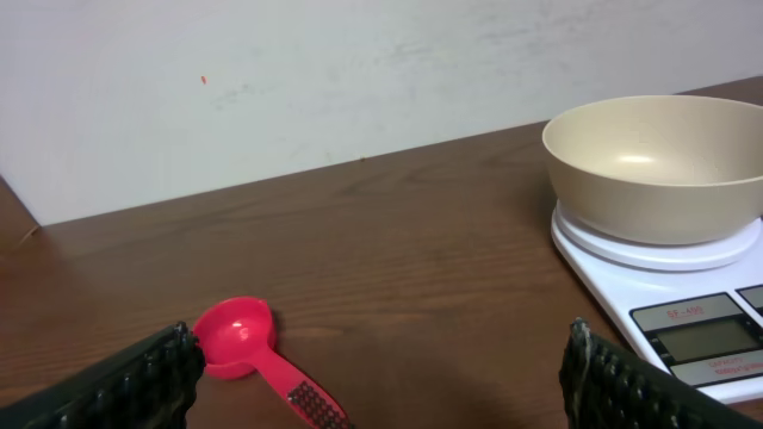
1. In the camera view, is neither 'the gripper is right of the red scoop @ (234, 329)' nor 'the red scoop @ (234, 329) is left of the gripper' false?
Yes
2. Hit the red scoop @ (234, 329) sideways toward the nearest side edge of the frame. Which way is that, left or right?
Left
